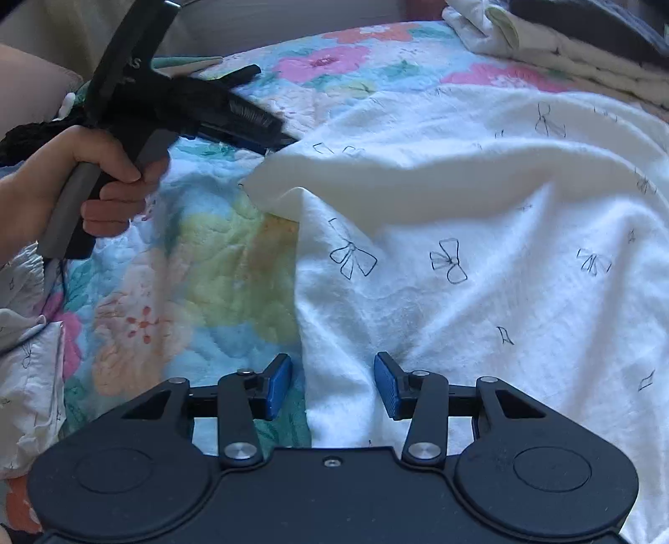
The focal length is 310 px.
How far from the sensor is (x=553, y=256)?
0.16 meters

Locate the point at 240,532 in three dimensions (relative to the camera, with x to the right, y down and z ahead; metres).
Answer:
(-0.014, 0.037, 0.036)

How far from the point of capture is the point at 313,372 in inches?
5.26

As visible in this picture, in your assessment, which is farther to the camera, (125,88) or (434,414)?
(125,88)

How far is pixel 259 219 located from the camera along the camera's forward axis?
23.0 centimetres

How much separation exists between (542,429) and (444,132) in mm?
258

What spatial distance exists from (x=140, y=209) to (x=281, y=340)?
0.15 m

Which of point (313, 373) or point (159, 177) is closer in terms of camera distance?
point (313, 373)

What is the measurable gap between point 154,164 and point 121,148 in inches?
1.24

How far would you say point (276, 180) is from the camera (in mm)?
211

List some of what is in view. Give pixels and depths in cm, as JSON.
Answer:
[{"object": "floral quilt", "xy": [188, 272], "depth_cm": 21.3}]

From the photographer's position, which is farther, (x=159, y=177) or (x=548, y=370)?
(x=159, y=177)

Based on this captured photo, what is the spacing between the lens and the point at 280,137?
0.21 meters

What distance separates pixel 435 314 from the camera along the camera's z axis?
0.17 m

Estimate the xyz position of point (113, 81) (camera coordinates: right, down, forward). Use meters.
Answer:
(-0.134, -0.131, 0.124)

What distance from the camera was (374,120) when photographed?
9.97 inches

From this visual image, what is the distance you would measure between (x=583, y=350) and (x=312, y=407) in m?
0.15

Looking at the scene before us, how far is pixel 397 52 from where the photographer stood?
0.39 metres
